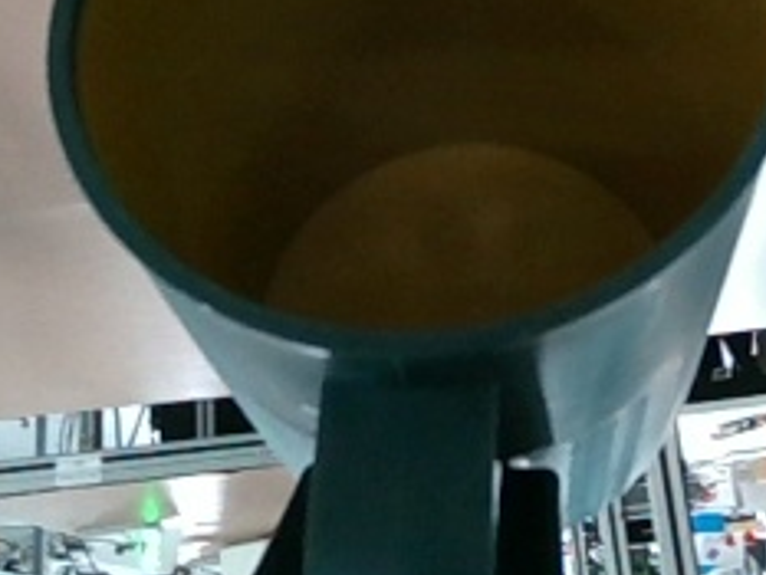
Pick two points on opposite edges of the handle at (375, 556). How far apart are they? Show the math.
Actual size ≈ 1.7 cm
Edges: (308, 555), (492, 559)
Size in pixels = √((492 - 308)² + (559 - 555)²) = 184 px
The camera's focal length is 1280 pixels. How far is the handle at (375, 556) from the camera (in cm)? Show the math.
Distance from the camera = focal length × actual size / size in pixels = 1280 × 1.7 / 184 = 11.8 cm
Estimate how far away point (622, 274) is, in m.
0.120
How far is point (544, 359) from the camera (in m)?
0.121
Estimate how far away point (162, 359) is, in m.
1.483
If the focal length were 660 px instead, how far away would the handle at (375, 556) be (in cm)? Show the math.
Distance from the camera = focal length × actual size / size in pixels = 660 × 1.7 / 184 = 6.1 cm
